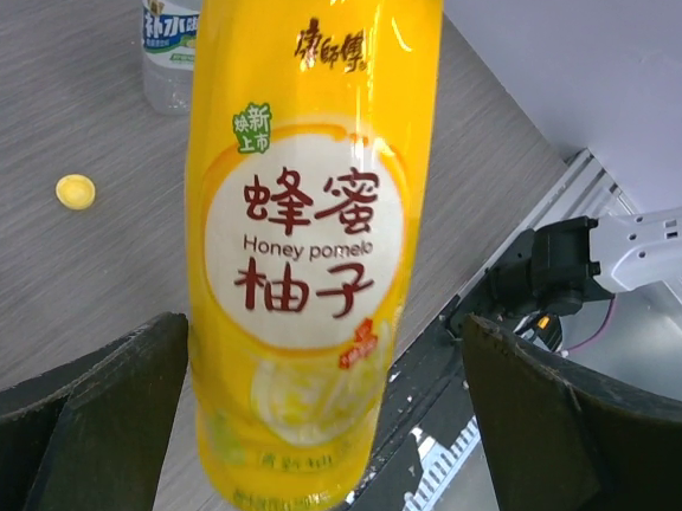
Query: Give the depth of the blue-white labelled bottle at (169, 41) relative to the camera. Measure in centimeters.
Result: 37.8 cm
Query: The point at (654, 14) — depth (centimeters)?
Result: 56.8 cm
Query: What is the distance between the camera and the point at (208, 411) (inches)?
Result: 5.5 in
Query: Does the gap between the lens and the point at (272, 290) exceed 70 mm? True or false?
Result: true
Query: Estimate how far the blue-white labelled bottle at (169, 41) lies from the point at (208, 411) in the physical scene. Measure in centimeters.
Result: 34.0 cm
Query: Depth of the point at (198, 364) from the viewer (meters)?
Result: 0.132 m
